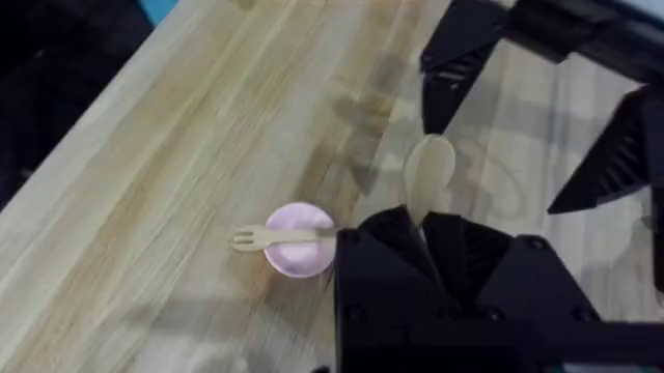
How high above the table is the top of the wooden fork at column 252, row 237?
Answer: 0.7 inches
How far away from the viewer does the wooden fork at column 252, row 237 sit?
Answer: 14.8 inches
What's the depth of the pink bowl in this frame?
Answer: 15.3 inches
